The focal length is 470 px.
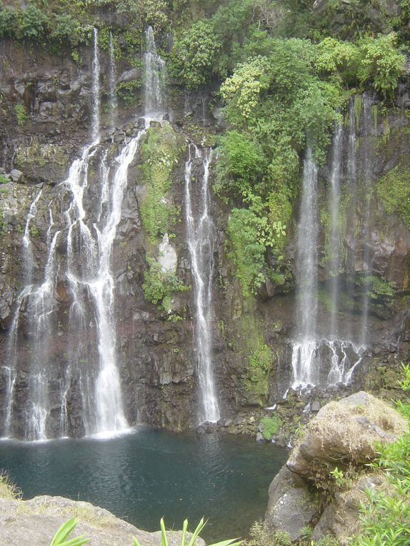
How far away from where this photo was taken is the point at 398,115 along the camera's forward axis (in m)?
16.6

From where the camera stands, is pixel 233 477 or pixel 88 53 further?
pixel 88 53

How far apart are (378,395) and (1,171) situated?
1629 centimetres

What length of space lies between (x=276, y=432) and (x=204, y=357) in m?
3.60

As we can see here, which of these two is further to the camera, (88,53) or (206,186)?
(88,53)

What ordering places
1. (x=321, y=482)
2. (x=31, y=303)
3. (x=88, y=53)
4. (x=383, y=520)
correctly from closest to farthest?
(x=383, y=520) → (x=321, y=482) → (x=31, y=303) → (x=88, y=53)

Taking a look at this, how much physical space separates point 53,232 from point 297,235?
8859 millimetres

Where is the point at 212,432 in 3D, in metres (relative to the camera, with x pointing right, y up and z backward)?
(0.24, -5.22, -15.41)

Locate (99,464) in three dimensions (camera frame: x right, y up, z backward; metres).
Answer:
(-2.98, -5.44, -13.37)

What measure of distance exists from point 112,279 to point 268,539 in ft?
35.1

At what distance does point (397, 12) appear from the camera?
17609 mm

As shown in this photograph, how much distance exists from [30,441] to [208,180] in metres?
11.0

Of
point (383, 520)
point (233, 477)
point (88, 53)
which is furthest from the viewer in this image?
point (88, 53)

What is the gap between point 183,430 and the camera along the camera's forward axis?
15727mm

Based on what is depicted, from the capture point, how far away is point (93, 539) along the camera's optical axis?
607cm

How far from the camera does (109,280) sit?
16797mm

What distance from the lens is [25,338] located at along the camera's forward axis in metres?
16.0

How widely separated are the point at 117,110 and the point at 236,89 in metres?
7.08

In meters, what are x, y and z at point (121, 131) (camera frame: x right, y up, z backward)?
(-3.51, 5.97, -19.94)

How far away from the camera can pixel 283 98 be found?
17.3 m

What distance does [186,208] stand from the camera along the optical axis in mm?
17672

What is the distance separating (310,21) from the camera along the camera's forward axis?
19.3 metres

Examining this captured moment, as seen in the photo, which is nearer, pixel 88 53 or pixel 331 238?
pixel 331 238
